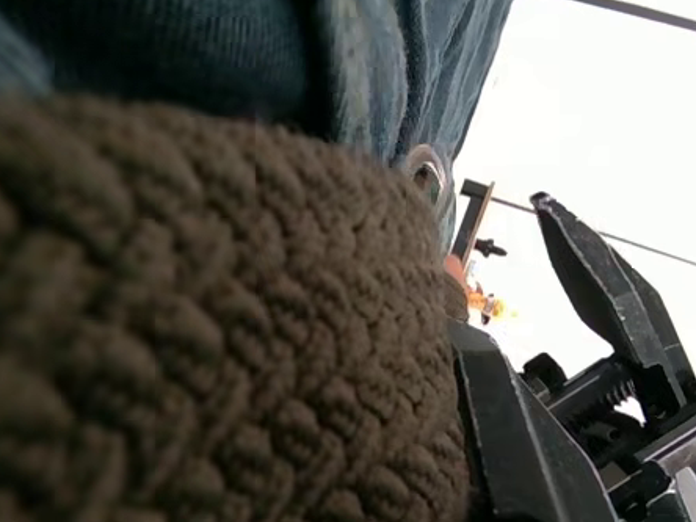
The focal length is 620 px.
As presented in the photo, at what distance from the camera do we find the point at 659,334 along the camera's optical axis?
15.6 cm

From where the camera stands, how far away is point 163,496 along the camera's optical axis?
0.163 ft

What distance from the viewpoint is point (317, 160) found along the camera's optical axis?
0.201 feet

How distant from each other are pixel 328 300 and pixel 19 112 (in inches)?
1.15

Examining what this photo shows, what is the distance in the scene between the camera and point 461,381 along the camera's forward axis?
0.236ft

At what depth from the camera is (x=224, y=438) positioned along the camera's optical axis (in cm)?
5.3

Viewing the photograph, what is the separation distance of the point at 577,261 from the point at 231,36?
124 millimetres

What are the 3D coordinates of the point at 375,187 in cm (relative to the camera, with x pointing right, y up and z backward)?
(0.3, 0.8, -6.6)

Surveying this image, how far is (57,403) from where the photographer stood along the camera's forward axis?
0.04m

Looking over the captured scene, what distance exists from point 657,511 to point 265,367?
0.451 ft

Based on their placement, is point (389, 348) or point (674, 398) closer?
point (389, 348)

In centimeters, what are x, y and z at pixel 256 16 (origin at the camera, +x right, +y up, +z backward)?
(-0.9, 2.5, -6.4)

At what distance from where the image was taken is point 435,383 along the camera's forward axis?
2.59 inches

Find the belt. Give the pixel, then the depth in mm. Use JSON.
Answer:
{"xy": [138, 389], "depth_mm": 49}

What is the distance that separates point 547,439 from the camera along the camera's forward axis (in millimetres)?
67

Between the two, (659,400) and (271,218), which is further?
(659,400)

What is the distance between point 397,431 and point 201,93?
1.54 inches

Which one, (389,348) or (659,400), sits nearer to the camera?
(389,348)
